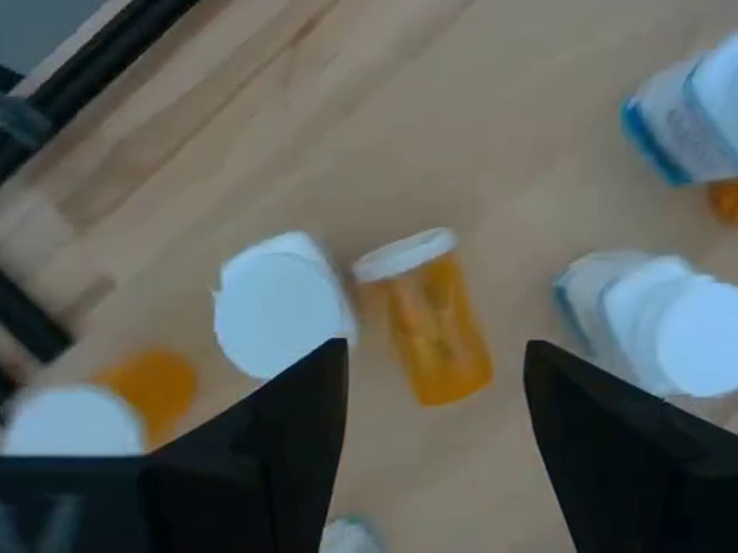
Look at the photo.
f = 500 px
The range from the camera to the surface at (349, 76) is 37.0 cm.
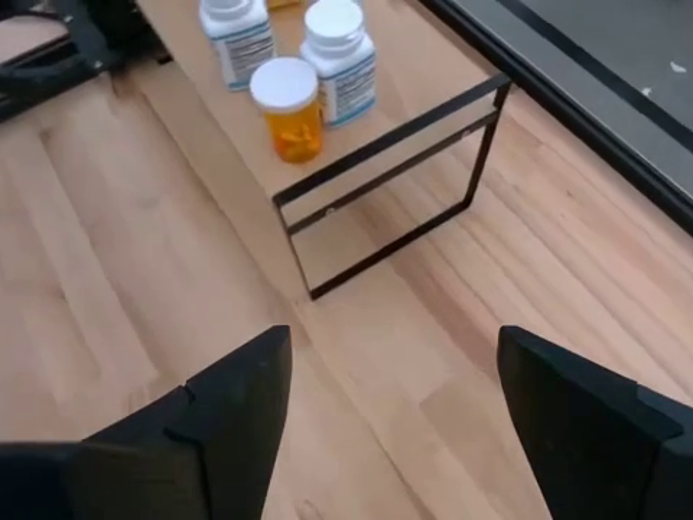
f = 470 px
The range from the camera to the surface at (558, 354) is 8.7 cm.
